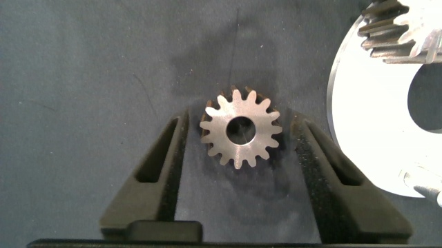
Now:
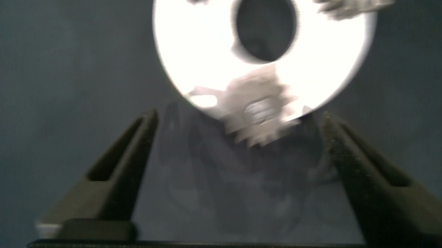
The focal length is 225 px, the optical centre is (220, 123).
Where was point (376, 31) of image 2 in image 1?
out of view
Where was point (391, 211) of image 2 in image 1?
on the gripper
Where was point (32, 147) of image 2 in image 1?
hidden
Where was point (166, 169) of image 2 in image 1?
[284, 221]
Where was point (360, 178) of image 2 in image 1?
on the gripper
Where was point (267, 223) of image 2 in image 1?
out of view
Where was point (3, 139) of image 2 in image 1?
[108, 163]
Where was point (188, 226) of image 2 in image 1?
out of view
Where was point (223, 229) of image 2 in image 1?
out of view
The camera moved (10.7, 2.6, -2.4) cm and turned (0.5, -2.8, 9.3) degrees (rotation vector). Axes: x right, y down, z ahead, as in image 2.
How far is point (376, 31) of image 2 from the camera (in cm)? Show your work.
In image 1: out of view, so can't triangulate
Depth ≈ 15.4 cm
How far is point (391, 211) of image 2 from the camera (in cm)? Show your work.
In image 1: it moves with the camera, so can't triangulate
Depth ≈ 7.2 cm
